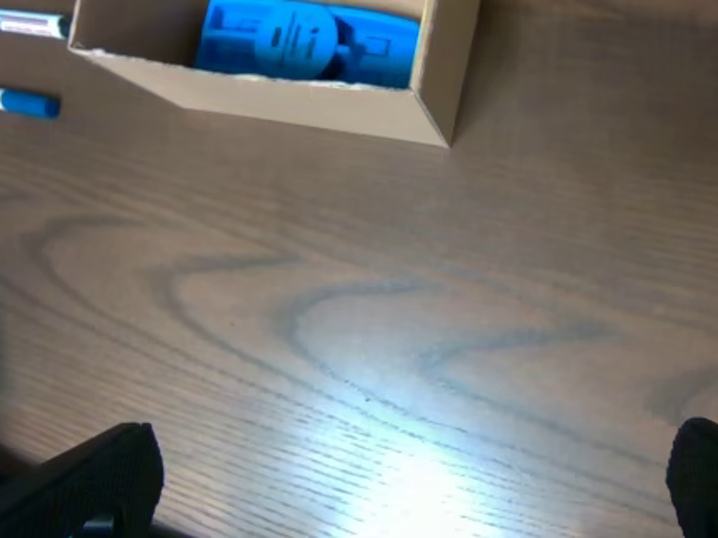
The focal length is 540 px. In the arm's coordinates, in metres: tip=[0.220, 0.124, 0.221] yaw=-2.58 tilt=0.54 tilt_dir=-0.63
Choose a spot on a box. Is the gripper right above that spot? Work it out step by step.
Box: pixel (142, 2)
Spot straight below the gripper: (494, 350)
Offset right in the picture ≈ -0.202 m
Offset up in the picture ≈ 0.204 m
Picture right, in the arm's axes = (cos(yaw), sin(yaw)) = (cos(-2.58), sin(-2.58)) = (-0.846, -0.533)
Picture up, in the arm's axes = (-sin(yaw), cos(yaw)) = (0.533, -0.846)
Move = offset right × picture right + offset up × picture up = -0.202 × (-0.846, -0.533) + 0.204 × (0.533, -0.846) = (0.280, -0.065) m
Target = tip + move = (0.220, 0.124) + (0.280, -0.065) = (0.500, 0.059) m
Length of the move = √(0.280² + (-0.065)²) = 0.287 m
Lined up (within 0.02 m)? 0.287 ≥ 0.02, so no
